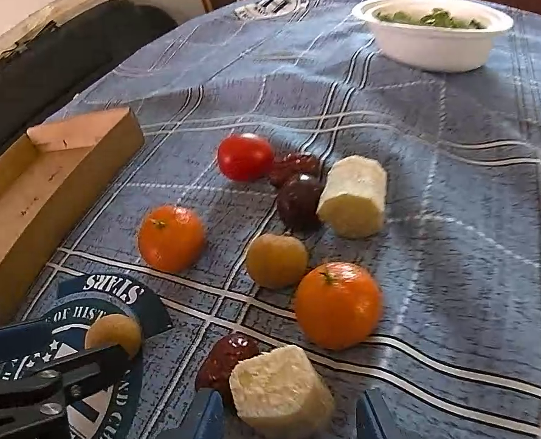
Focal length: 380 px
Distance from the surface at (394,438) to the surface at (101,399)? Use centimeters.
Approx. 14.3 cm.
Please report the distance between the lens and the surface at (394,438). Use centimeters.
Approx. 7.6 cm.
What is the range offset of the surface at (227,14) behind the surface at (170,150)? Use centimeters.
Approx. 25.2 cm.
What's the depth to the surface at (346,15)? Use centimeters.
Approx. 48.2 cm.
